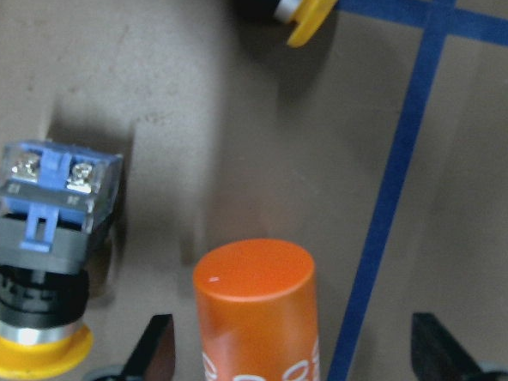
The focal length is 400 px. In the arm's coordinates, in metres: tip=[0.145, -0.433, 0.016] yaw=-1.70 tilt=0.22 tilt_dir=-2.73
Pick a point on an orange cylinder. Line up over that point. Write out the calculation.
Orange cylinder: pixel (255, 284)
Spot straight below the gripper: (294, 319)
Offset right in the picture ≈ -0.016 m
Offset up in the picture ≈ 0.026 m
Picture right, in the arm's axes = (cos(yaw), sin(yaw)) = (cos(-1.70), sin(-1.70)) = (-0.129, -0.992)
Picture up, in the arm's axes = (-sin(yaw), cos(yaw)) = (0.992, -0.129)
Move = offset right × picture right + offset up × picture up = -0.016 × (-0.129, -0.992) + 0.026 × (0.992, -0.129) = (0.028, 0.013) m
Target = tip + move = (0.145, -0.433) + (0.028, 0.013) = (0.173, -0.420) m
Distance to move = √(0.028² + 0.013²) = 0.031 m
Lined up before moving (within 0.02 m)? 0.031 ≥ 0.02, so no
